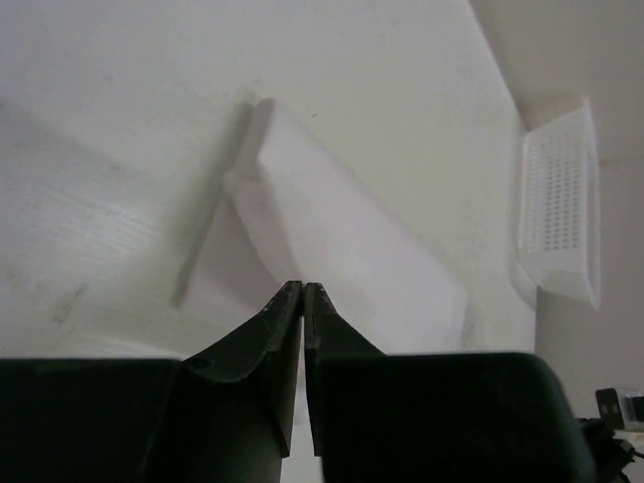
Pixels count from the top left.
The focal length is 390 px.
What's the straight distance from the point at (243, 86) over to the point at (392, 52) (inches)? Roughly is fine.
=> 8 in.
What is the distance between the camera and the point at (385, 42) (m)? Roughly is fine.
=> 0.37 m.
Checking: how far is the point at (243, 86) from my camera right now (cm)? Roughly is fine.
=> 24 cm.
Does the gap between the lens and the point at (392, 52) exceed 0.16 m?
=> Yes.
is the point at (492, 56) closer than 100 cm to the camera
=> Yes.
